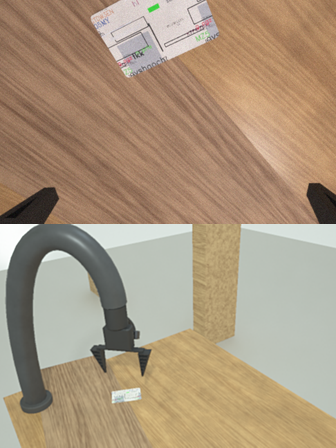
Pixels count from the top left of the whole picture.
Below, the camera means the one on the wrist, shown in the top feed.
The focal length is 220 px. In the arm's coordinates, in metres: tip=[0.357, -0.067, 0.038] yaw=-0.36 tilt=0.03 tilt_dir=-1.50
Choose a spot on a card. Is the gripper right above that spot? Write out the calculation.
Card: at (155, 27)
Where the gripper would land: (190, 86)
Gap right in the picture ~ -0.025 m
Gap up in the picture ~ 0.049 m
Picture right, in the arm's axes = (cos(yaw), sin(yaw)) = (cos(-0.36), sin(-0.36)) = (0.936, -0.352)
Picture up, in the arm's axes = (-sin(yaw), cos(yaw)) = (0.352, 0.936)
Move = gap right * picture right + gap up * picture up = -0.025 * (0.936, -0.352) + 0.049 * (0.352, 0.936) = (-0.006, 0.055) m
Target = tip + move = (0.357, -0.067) + (-0.006, 0.055) = (0.351, -0.012) m
Length of the move = sqrt((-0.006)**2 + 0.055**2) = 0.055 m
Lined up (within 0.02 m)? 0.055 >= 0.02, so no
